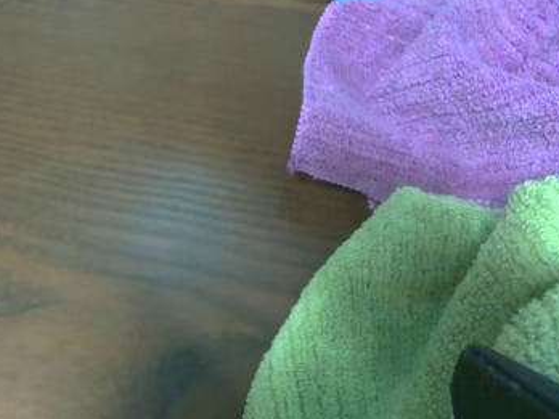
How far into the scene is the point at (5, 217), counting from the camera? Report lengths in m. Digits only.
0.189

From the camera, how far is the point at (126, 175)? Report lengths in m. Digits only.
0.211

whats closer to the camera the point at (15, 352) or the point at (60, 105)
point at (15, 352)

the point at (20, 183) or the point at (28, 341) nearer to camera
point at (28, 341)

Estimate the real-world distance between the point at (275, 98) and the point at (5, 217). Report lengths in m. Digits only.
0.134

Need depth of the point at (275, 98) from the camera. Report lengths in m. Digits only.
0.252

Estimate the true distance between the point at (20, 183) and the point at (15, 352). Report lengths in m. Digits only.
0.068

